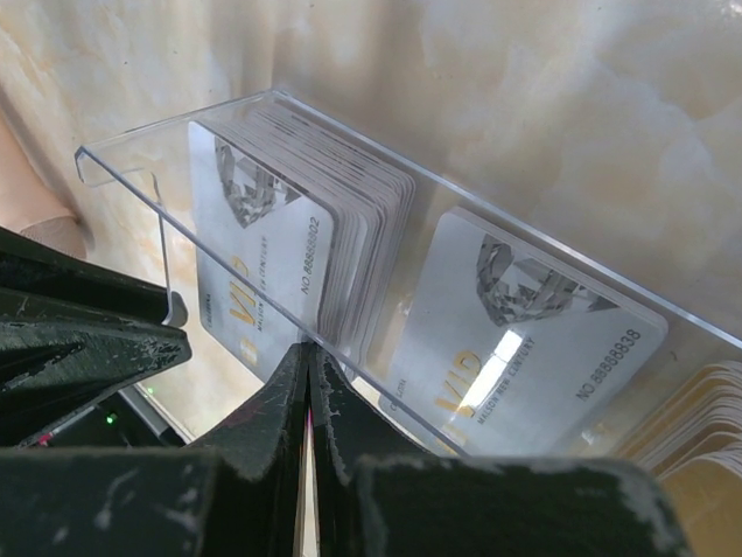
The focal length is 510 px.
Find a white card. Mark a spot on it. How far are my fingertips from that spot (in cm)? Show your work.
Where the fingertips would meet: pixel (310, 349), depth ~ 14.9 cm
White card: pixel (527, 343), depth ~ 12.3 cm
Forward = object depth - fingertip depth = 12.3 - 14.9 = -2.6 cm
Right of the fingertips ~ 5.4 cm
Down from the fingertips ~ -0.5 cm
Total distance = sqrt(forward**2 + right**2 + down**2) = sqrt((-2.6)**2 + 5.4**2 + (-0.5)**2) = 6.0 cm
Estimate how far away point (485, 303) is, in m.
0.126
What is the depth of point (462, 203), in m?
0.125
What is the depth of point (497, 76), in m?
0.107
